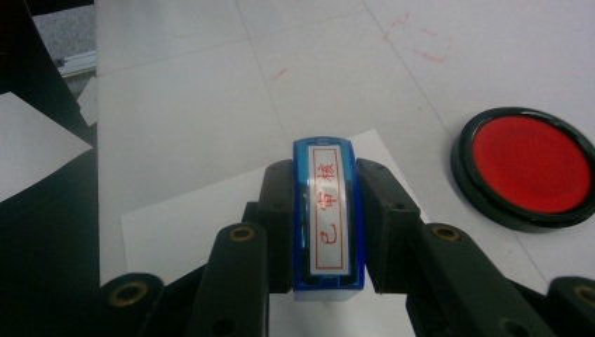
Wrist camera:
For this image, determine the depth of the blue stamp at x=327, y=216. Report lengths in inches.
3.3 in
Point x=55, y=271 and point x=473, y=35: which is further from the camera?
Point x=473, y=35
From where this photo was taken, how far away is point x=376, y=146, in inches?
6.9 in
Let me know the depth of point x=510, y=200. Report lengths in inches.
5.7 in
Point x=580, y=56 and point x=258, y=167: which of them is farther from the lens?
Point x=580, y=56
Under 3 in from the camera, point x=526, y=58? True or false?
False
